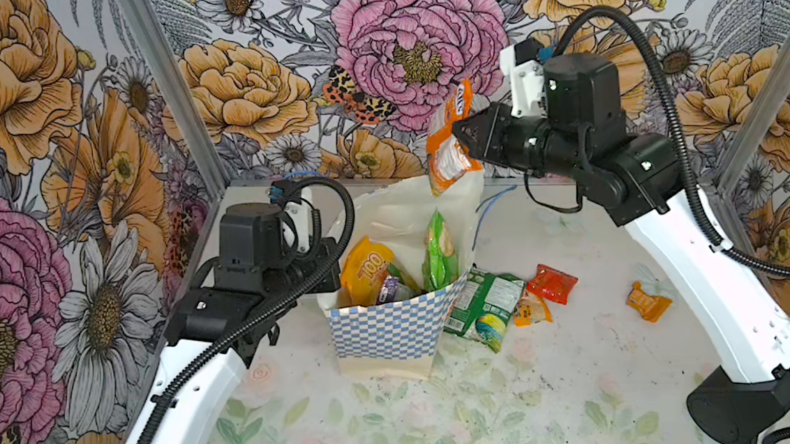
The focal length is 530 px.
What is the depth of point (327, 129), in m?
1.16
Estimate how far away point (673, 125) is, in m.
0.44
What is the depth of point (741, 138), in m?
1.17
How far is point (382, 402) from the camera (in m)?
0.90
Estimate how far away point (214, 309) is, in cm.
50.4
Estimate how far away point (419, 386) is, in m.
0.92
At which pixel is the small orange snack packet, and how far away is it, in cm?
(652, 309), 101.2 cm
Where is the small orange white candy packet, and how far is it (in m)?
(532, 309), 0.992 m
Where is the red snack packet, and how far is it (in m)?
(553, 285), 1.012 m
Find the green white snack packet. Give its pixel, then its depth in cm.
(482, 305), 98.7 cm
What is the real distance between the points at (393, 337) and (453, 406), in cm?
20.9
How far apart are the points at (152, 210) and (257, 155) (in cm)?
28.4
